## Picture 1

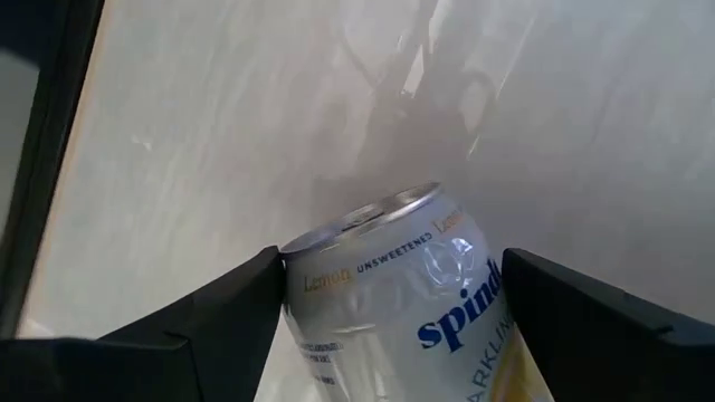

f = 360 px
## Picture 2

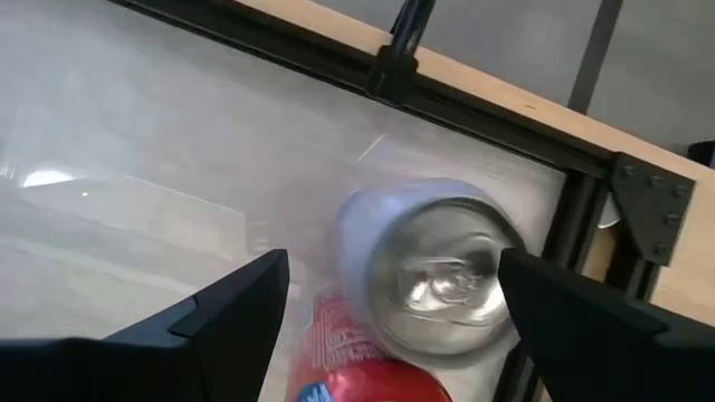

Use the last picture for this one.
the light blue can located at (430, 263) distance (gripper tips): 0.013 metres
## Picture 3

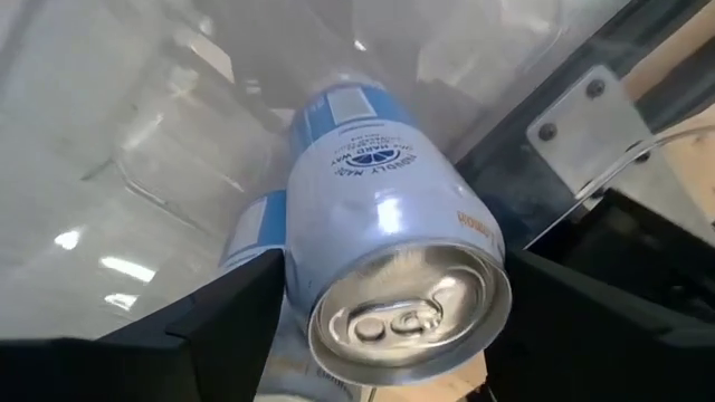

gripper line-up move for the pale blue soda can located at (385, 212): 0.005 metres to the left / 0.023 metres up
